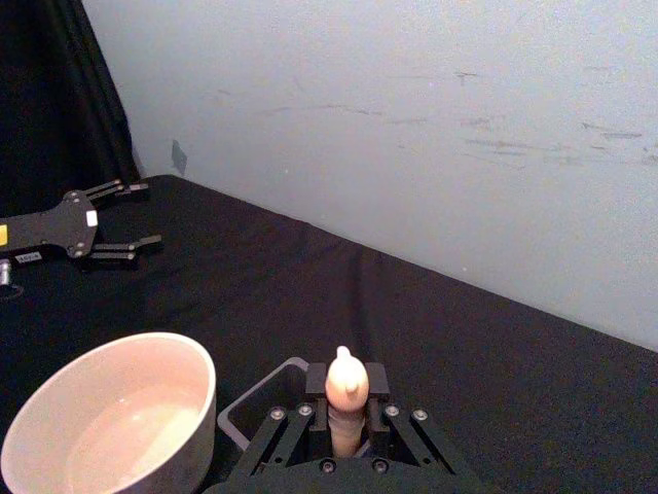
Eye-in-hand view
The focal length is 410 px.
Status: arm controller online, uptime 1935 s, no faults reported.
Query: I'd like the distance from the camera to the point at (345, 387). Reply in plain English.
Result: It's 14 cm away.
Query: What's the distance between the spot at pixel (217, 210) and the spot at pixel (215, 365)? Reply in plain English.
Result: About 36 cm.
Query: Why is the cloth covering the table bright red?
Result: It's black, not red.
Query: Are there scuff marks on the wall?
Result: Yes, the wall has several dark scuffs and scratches.
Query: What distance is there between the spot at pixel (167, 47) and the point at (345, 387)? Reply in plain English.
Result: Somewhere around 72 cm.
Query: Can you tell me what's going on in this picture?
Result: A black gripper holds a pale, rounded object with a small nub on top, next to a whitish bowl on a black cloth, with another robot arm at the left and a grey wall behind.
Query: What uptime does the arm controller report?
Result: 1935 s
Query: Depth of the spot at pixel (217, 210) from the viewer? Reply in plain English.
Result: Close to 69 cm.
